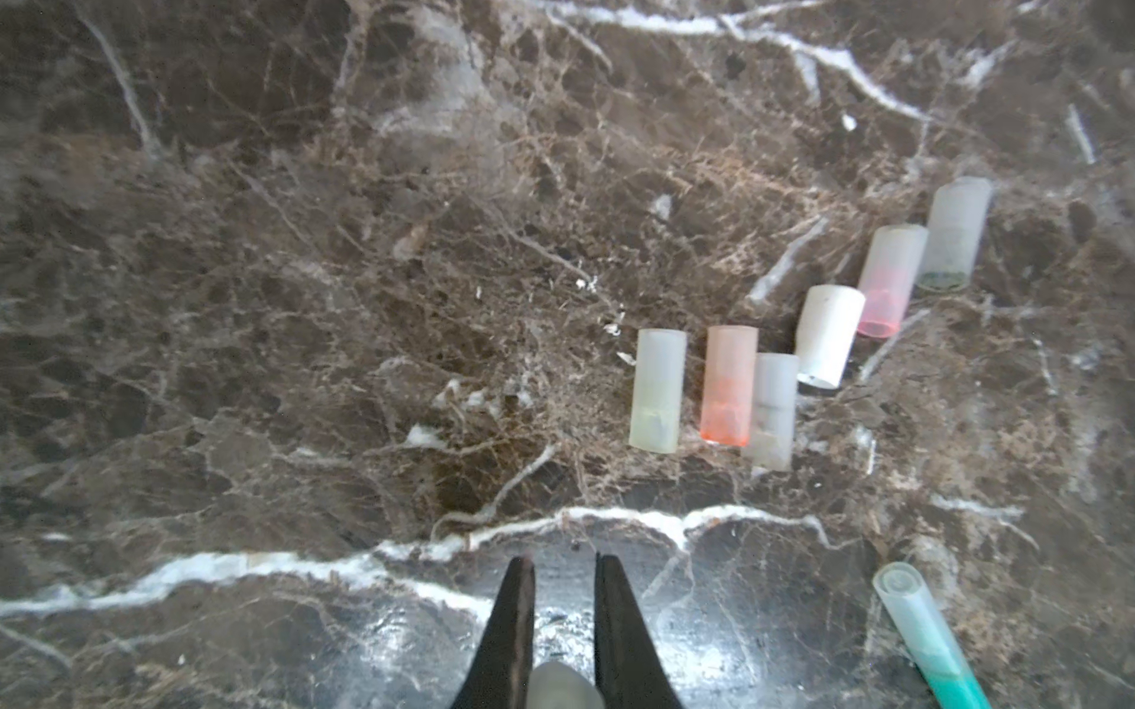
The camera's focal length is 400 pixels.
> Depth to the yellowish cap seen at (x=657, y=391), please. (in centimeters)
It's 12.5 centimeters away.
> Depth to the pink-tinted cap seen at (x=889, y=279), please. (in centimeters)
It's 14.0 centimeters away.
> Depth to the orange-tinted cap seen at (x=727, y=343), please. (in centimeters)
It's 13.0 centimeters away.
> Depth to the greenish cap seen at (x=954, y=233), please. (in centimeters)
It's 14.7 centimeters away.
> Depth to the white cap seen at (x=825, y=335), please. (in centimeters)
It's 13.4 centimeters away.
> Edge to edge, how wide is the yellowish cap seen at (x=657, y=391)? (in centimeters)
Roughly 1.5 centimeters.
